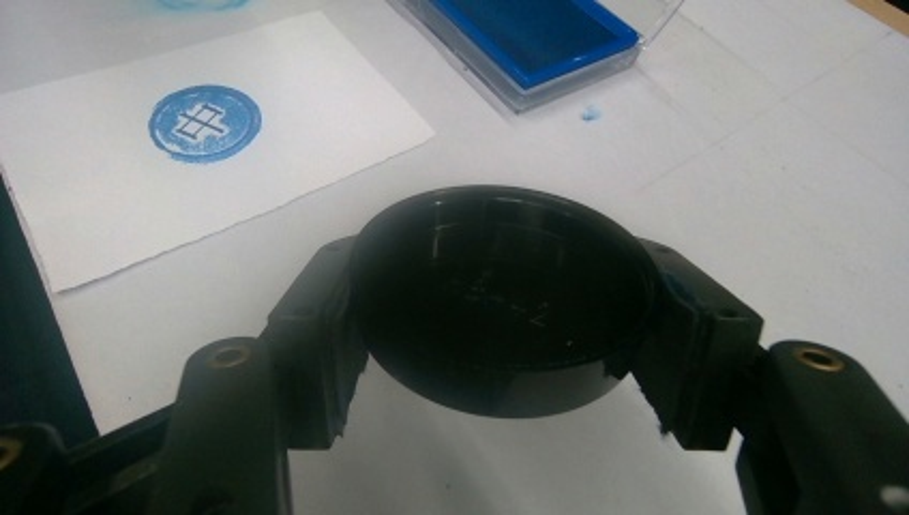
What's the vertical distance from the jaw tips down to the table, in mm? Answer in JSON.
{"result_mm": 51}
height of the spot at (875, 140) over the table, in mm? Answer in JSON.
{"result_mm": 0}
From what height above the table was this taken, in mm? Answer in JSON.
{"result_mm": 147}
